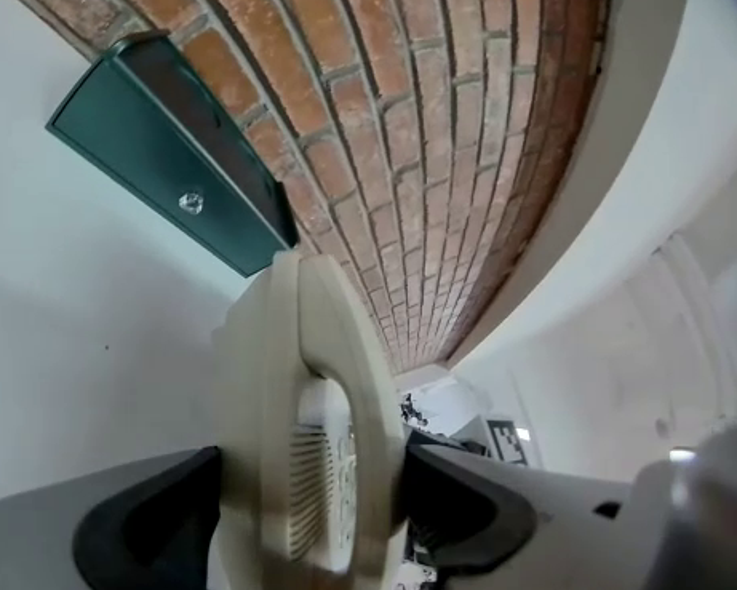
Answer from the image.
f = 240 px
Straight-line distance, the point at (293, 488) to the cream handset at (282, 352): 43 mm.
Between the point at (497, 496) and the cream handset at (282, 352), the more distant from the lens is the cream handset at (282, 352).
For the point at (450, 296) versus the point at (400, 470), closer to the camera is the point at (400, 470).
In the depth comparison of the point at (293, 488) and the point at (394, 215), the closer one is the point at (293, 488).
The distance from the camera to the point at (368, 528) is 51 mm.
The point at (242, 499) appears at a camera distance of 51 mm.
